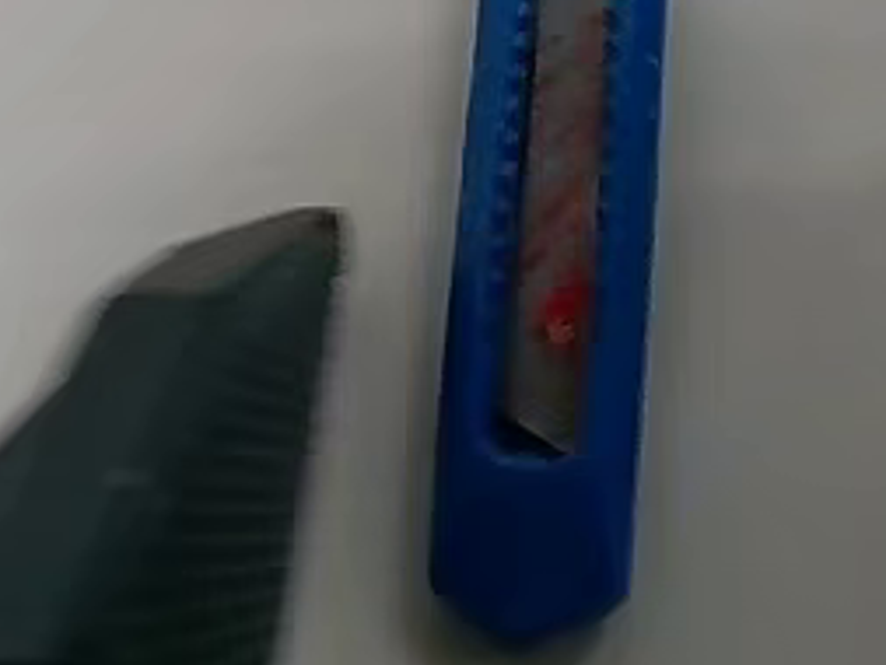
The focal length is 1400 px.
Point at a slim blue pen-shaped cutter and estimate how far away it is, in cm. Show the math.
Pixel: (565, 96)
Edges: (476, 20), (664, 34)
Size in pixels = sqrt((664 - 476)**2 + (34 - 20)**2) = 189 px
Actual size ~ 1.5 cm
Depth = focal length * actual size / size in pixels = 1400 * 1.5 / 189 = 11.1 cm
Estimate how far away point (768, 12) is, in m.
0.112
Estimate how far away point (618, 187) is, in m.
0.101
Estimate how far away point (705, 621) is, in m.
0.094
